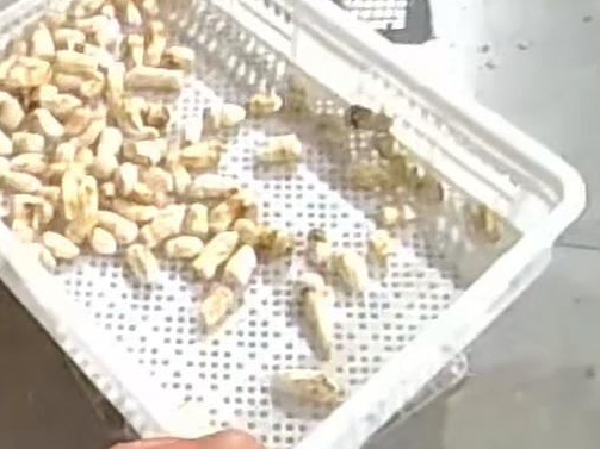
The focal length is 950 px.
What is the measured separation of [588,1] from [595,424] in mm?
646

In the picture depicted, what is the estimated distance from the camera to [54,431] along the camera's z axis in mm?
1027

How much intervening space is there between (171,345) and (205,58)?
35.7 cm

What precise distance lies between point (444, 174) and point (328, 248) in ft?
0.477

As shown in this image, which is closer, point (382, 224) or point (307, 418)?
point (307, 418)

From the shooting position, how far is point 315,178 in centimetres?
96.9

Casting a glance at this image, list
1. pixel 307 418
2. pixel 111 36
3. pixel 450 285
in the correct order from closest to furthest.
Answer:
pixel 307 418
pixel 450 285
pixel 111 36

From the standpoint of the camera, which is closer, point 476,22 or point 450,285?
point 450,285

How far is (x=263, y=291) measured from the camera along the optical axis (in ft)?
2.921

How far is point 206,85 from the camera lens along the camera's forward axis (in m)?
1.027

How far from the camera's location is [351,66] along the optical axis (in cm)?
100.0

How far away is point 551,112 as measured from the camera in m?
1.314

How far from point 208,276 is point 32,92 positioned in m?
0.288

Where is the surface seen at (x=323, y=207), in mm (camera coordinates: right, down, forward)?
(22, -17, 948)

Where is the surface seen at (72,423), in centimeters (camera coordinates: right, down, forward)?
(-25.1, 22.0, 102.8)

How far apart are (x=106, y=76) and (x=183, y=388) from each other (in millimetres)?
369

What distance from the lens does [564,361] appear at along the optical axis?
1.023 m

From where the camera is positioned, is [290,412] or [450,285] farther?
[450,285]

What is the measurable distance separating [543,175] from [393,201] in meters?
0.143

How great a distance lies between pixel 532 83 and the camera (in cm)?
133.7

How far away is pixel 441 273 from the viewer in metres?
0.910

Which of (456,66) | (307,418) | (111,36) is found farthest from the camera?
(456,66)

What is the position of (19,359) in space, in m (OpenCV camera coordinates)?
(-0.314, 0.152, 1.036)
